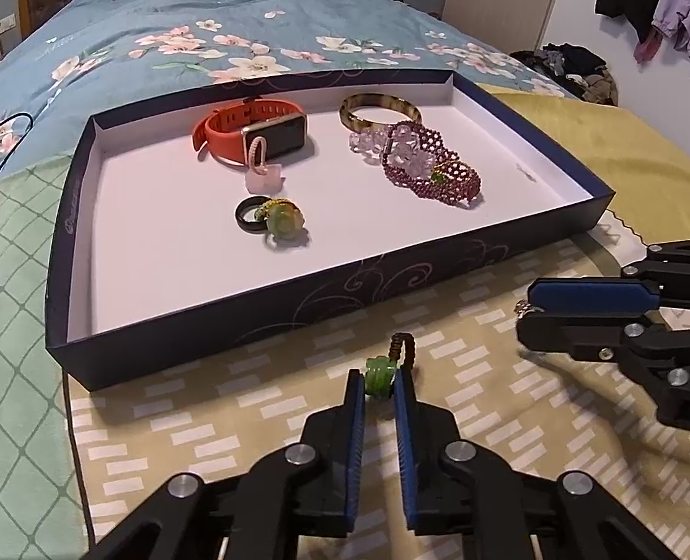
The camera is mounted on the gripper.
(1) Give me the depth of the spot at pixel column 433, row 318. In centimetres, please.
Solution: The range from the camera to the spot at pixel column 433, row 318 is 16.0 cm.
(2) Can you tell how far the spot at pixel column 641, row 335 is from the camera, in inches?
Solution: The z-distance from the camera to the spot at pixel column 641, row 335 is 4.0 in.
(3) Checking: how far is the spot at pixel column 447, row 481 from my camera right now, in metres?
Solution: Measured from the camera, the spot at pixel column 447, row 481 is 0.073 m away.
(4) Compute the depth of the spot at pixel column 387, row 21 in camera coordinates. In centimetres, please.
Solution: The spot at pixel column 387, row 21 appears at a camera distance of 92.2 cm.
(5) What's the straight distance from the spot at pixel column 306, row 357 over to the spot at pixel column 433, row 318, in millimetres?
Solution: The distance separating the spot at pixel column 306, row 357 and the spot at pixel column 433, row 318 is roughly 56 mm.
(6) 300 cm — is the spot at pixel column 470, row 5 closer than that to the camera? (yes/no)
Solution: Yes
